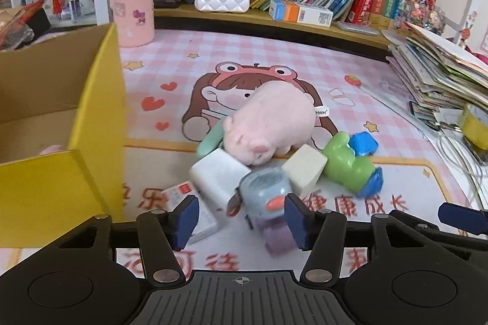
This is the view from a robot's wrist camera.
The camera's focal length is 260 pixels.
Were the wrist camera rolled upside down about its lens axis, would the white block @ (218, 175) show up to the left or right of the cream block @ (306, 170)? right
Working leftmost-first in the camera view, which should be grasped before the other, the cream block @ (306, 170) or the white block @ (218, 175)? the white block
Relative to the pink cylinder @ (133, 5), is the camera's pointing error a leftward one? no
To get the open yellow cardboard box @ (34, 186) centred in the shot as soon as possible, should the camera turn right or left? left
After rotating the image 360 degrees, is the pink cylinder @ (133, 5) on the left or right of the grey-blue duck toy? left
Which side edge of the image, left or right, would the open yellow cardboard box @ (34, 186) reach if pushed sideways along the longest route out? right
